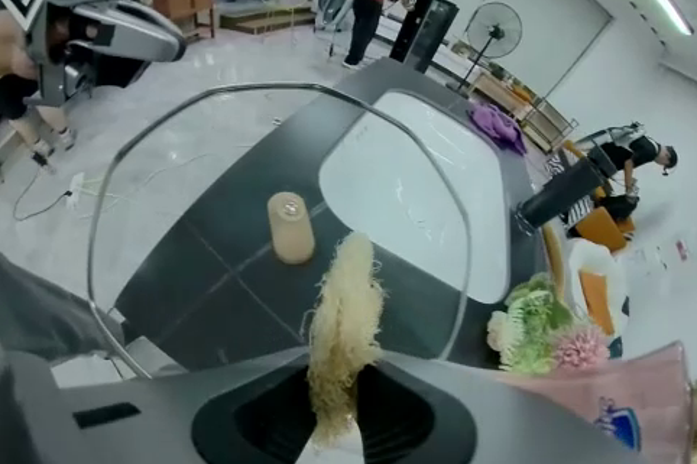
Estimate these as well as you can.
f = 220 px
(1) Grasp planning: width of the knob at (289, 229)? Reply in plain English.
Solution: To grasp the knob at (289, 229), the gripper must open about 3.6 cm.
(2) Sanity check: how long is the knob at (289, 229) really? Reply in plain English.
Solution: The object referred to as the knob at (289, 229) is roughly 6.8 cm long.
